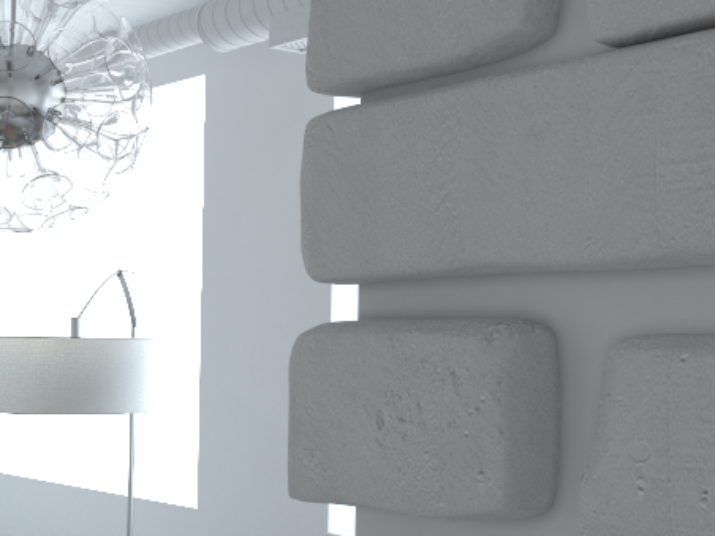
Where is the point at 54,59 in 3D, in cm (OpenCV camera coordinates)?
(-56, -39, 266)

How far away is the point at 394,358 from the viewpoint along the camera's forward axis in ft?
1.48

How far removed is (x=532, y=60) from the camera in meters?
0.44

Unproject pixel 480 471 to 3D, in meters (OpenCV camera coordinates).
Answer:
(0.04, 0.06, 0.42)

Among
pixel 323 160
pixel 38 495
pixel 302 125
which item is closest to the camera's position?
pixel 323 160

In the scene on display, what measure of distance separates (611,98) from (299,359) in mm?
160

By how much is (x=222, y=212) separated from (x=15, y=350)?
3.59 meters

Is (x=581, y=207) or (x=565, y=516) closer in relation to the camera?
(x=581, y=207)

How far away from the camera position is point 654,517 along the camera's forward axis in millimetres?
376

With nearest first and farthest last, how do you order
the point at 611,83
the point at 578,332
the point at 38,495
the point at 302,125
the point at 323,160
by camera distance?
the point at 611,83 → the point at 578,332 → the point at 323,160 → the point at 302,125 → the point at 38,495

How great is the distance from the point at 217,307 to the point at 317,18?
6.83m

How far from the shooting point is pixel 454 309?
1.53 feet

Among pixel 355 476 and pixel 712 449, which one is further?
pixel 355 476

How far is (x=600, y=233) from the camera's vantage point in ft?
1.28

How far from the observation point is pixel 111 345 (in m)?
3.76

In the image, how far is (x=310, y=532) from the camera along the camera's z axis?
655 centimetres

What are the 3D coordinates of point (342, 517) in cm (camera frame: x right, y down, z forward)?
(-7, 115, 650)

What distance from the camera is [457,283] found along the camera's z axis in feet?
1.52

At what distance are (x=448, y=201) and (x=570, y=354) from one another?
0.20 ft

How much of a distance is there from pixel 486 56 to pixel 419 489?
0.14 metres

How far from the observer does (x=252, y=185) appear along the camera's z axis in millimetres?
7082

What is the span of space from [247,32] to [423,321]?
5.59 meters

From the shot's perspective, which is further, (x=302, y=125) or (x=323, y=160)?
(x=302, y=125)
